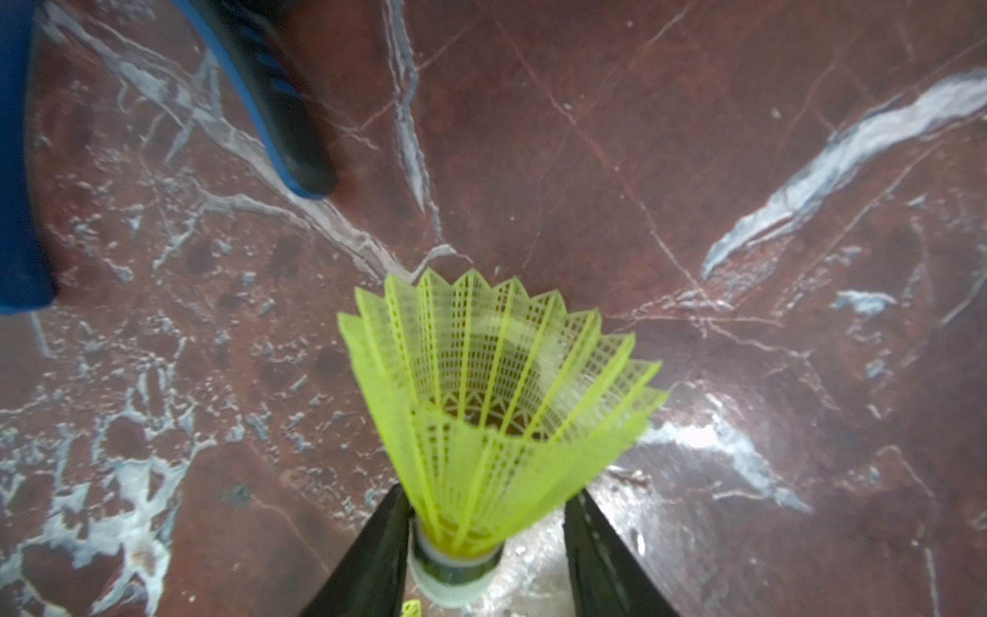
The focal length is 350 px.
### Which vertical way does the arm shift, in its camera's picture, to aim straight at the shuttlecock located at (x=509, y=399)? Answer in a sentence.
In the wrist camera image, pointing straight at the shuttlecock located at (x=509, y=399) requires the gripper to move up.

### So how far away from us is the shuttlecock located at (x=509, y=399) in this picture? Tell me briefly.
The depth at the shuttlecock located at (x=509, y=399) is 11cm.

